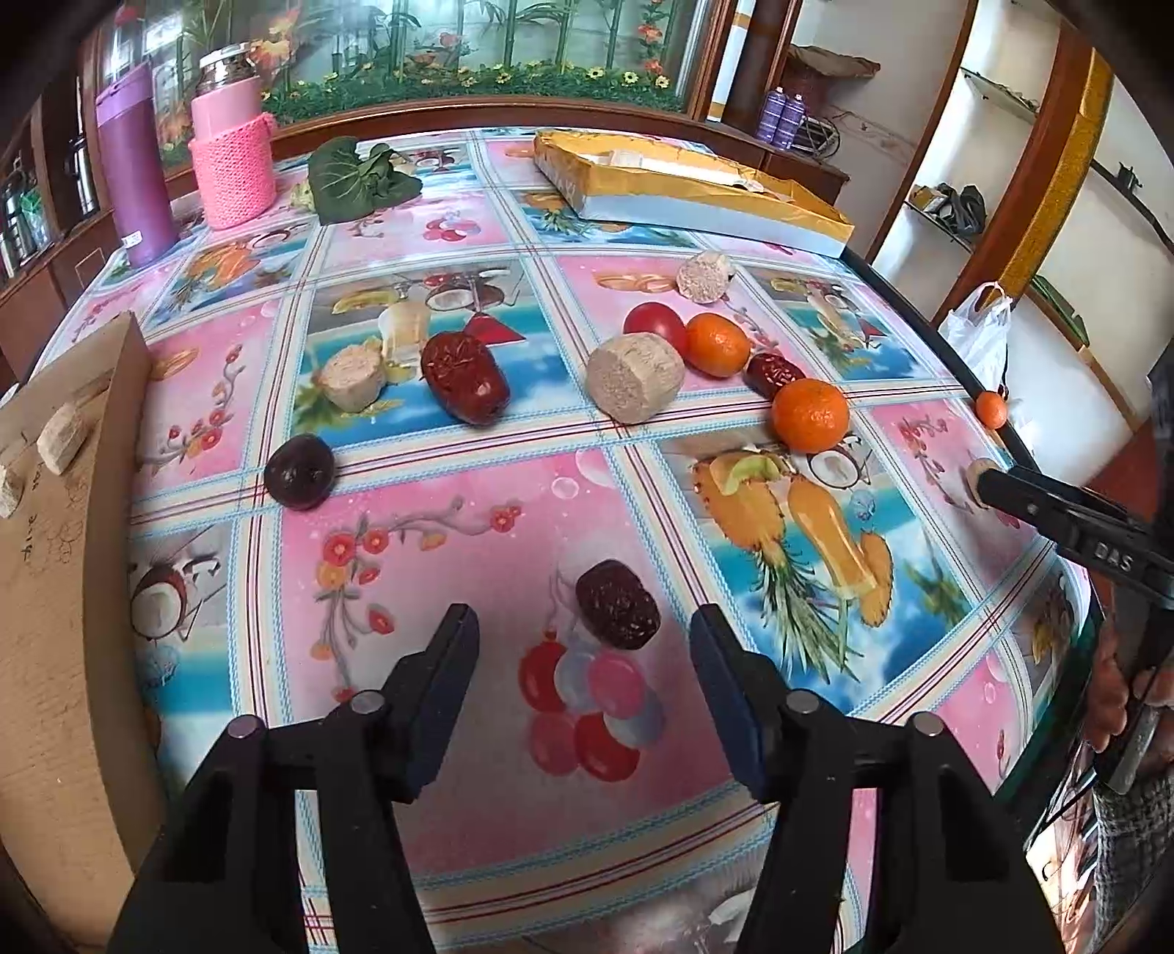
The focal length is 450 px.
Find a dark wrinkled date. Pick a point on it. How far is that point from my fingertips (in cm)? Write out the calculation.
Where the fingertips would meet: at (584, 611), depth ≈ 13.1 cm
Dark wrinkled date: at (621, 614), depth ≈ 12.2 cm
Ahead = object depth − fingertip depth = 12.2 − 13.1 = -0.9 cm
Right of the fingertips ≈ 1.0 cm
Down from the fingertips ≈ -0.1 cm
Straight-line distance = √(ahead² + right² + down²) = √((-0.9)² + 1.0² + (-0.1)²) = 1.3 cm
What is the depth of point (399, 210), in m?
0.28
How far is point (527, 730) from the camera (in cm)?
11.2
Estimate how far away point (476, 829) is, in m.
0.09
